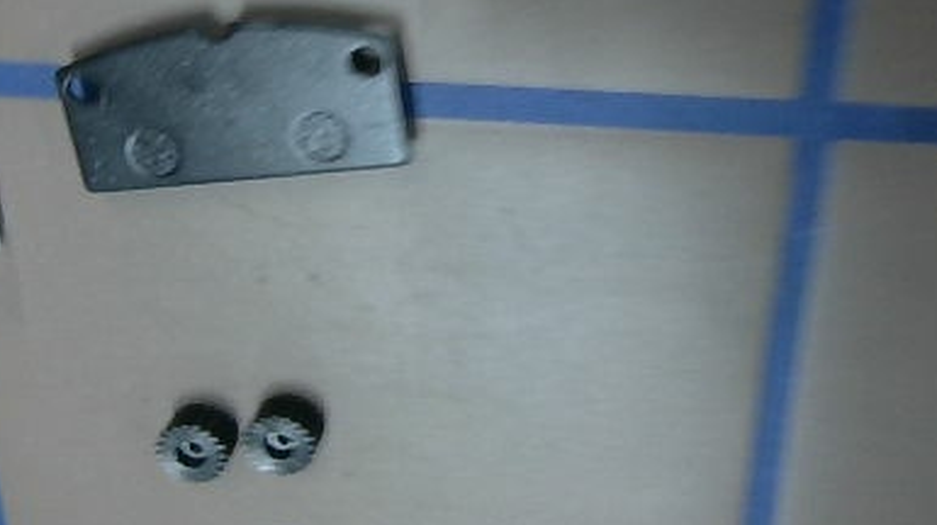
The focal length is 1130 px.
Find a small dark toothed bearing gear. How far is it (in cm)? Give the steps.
Position in the image: (195, 443)
Edge pixels: (179, 477), (215, 406)
Apparent span = √((215 − 179)² + (477 − 406)²) = 80 px
Actual span ≈ 2.3 cm
Depth = focal length × actual span ÷ apparent span = 1130 × 2.3 ÷ 80 = 32.5 cm
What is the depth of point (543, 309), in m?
0.316
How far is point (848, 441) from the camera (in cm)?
32.5
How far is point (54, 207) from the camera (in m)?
0.317
